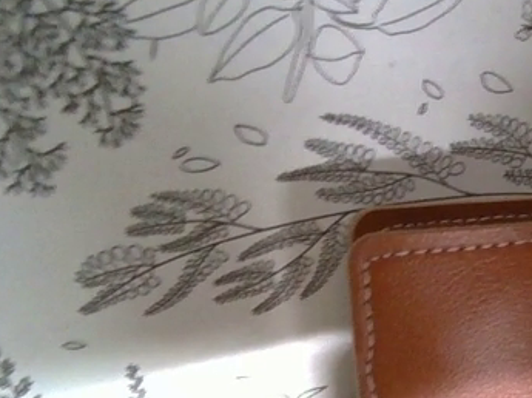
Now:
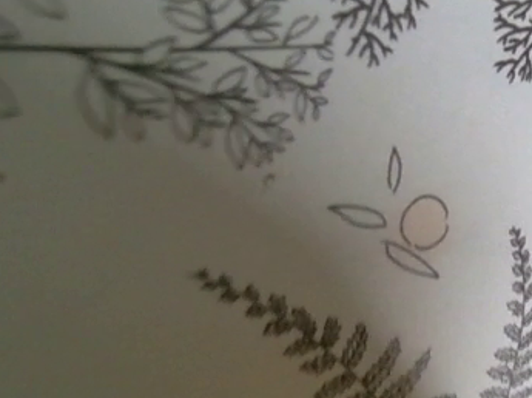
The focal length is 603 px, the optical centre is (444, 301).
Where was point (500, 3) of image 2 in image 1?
out of view
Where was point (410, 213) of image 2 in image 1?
out of view
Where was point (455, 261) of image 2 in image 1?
out of view
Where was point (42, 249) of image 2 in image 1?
out of view
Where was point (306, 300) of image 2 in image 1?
out of view
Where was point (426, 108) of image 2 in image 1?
out of view
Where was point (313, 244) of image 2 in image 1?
out of view
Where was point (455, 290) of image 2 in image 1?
out of view
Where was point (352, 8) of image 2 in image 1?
out of view
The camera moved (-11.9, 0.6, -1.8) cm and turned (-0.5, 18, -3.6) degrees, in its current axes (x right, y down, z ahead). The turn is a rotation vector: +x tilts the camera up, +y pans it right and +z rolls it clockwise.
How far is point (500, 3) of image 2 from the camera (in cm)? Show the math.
Same point in image 1: out of view, so can't triangulate
Depth by eye ≈ 7.1 cm
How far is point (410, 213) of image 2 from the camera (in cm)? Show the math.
Same point in image 1: out of view, so can't triangulate
Depth by eye ≈ 7.5 cm
